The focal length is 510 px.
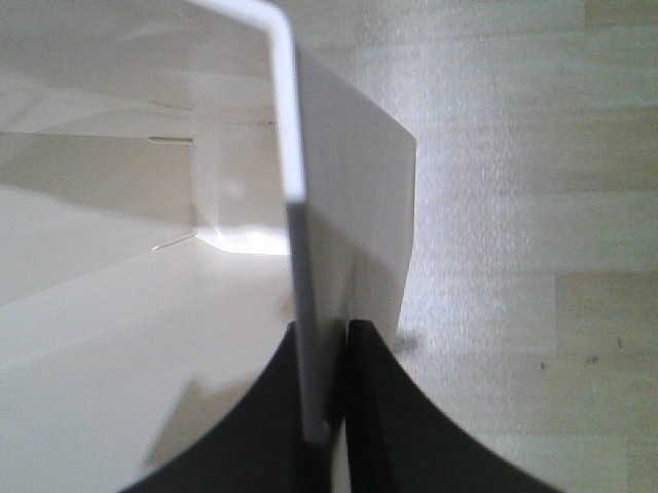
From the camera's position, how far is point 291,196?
80 millimetres

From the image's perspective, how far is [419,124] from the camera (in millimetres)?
807

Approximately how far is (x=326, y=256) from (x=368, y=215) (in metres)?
0.051

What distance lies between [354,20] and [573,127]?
38.1 cm

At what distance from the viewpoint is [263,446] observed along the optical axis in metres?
0.069

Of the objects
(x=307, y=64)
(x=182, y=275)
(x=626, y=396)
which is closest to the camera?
(x=307, y=64)

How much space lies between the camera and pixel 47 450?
0.241 meters

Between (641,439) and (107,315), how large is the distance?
774 mm

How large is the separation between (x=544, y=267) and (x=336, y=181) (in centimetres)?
75.3

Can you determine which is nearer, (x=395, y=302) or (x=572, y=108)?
(x=395, y=302)

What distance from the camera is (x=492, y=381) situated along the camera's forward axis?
0.788 metres

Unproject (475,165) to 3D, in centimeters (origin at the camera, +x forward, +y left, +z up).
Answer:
(79.5, -22.6, 10.2)

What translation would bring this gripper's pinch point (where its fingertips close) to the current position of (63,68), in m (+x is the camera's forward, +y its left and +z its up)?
(0.005, 0.066, 0.070)

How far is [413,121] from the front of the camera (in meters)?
0.808

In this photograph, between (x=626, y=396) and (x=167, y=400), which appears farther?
(x=626, y=396)

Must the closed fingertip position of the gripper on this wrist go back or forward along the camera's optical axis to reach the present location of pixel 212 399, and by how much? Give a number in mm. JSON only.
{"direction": "forward", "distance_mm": 147}

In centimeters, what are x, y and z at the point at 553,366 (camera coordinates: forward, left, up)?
(77.7, -33.8, -20.6)

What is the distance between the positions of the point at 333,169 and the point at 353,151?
22 millimetres

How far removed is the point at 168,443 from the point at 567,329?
2.258 feet

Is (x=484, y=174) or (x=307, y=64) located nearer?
(x=307, y=64)

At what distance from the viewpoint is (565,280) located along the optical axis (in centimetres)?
77.7

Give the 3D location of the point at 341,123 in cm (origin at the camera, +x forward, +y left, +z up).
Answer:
(11.0, -0.2, 2.3)

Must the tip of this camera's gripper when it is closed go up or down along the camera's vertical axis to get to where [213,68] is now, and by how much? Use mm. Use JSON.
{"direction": "up", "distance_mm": 71}

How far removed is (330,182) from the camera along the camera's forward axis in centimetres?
9.9

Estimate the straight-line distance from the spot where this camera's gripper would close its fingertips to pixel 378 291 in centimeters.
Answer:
5.9

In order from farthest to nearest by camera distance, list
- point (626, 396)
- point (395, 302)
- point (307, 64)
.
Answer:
point (626, 396)
point (395, 302)
point (307, 64)

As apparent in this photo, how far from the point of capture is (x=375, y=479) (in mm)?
60
